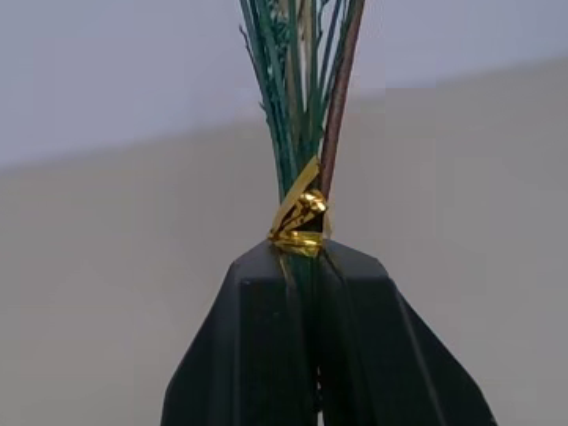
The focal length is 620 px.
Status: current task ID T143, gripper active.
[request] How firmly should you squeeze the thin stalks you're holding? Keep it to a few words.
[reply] Gently, so they don't snap.
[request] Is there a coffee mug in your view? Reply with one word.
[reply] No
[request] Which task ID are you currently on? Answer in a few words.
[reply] Task T143
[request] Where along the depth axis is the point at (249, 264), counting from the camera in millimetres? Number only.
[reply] 87
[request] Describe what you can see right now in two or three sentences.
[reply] My dark gripper fingers are closed around a bundle of thin green stems, with a reddish-brown one among them. A shiny gold tie holds the bundle together. Behind it are a plain beige area and a paler, bluish-grey area above.
